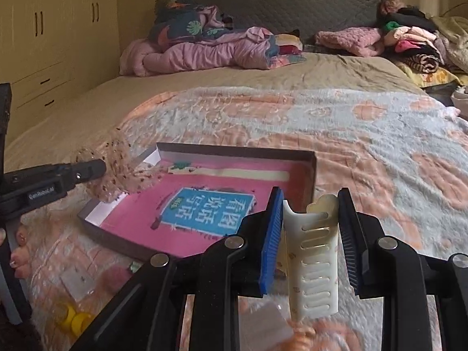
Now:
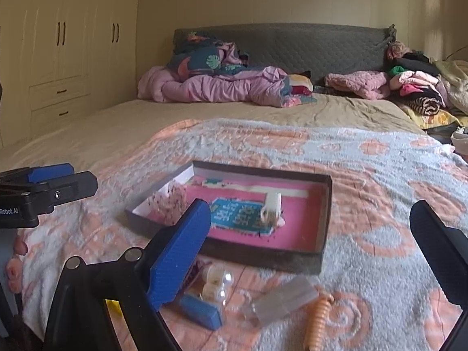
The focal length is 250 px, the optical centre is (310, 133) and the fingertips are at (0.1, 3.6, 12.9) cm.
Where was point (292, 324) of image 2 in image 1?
out of view
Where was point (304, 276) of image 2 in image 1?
[278, 301]
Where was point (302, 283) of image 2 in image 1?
[272, 314]
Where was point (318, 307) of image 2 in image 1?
[293, 347]
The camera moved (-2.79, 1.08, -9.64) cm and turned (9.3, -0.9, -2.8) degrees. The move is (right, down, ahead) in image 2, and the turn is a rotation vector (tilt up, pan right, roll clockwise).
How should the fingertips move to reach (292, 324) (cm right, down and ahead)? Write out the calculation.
Match in image 1: out of view, so can't triangulate
Estimated depth ≈ 20.1 cm
Right of the camera ≈ -1.9 cm
Down from the camera ≈ 19.7 cm
From the fingertips = (right, down, depth) - fingertips = (-1.9, 19.7, 20.1) - (0.1, 3.6, 12.9) = (-2.0, 16.1, 7.2) cm
Is that point where the fingertips would close? no
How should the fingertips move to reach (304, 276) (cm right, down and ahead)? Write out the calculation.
Match in image 1: (278, 301)
Lens distortion: too large to triangulate
Estimated depth ≈ 26.7 cm
Right of the camera ≈ -0.7 cm
Down from the camera ≈ 17.3 cm
From the fingertips = (right, down, depth) - fingertips = (-0.7, 17.3, 26.7) - (0.1, 3.6, 12.9) = (-0.8, 13.7, 13.8) cm
Is that point where the fingertips would close? no
